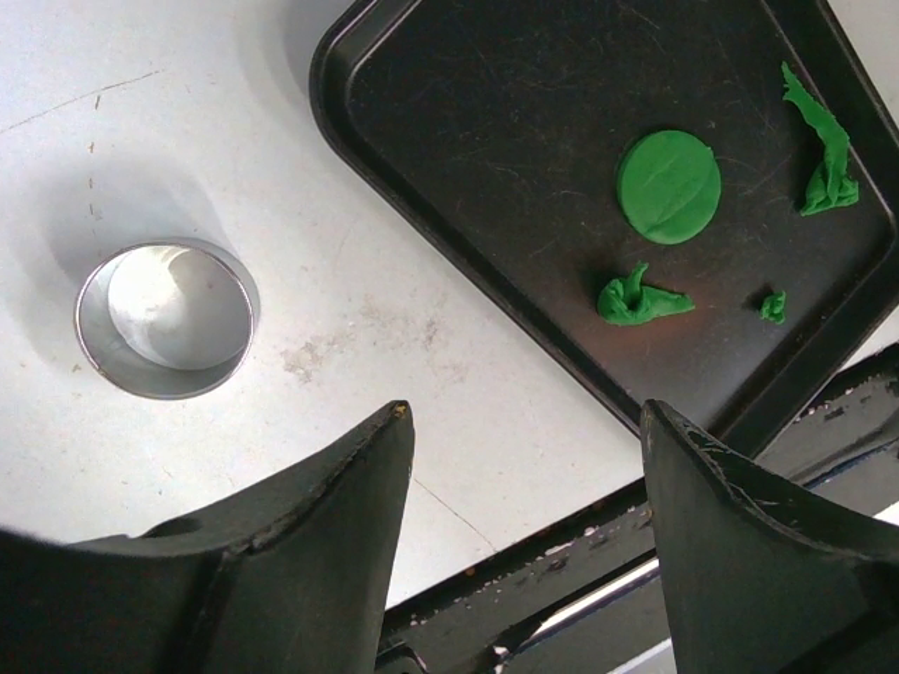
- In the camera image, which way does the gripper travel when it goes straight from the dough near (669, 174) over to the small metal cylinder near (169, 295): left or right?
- left
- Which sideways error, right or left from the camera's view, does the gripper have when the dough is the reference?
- left
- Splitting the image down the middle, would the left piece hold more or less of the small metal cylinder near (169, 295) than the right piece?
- more
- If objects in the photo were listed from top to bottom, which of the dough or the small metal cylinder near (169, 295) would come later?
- the small metal cylinder
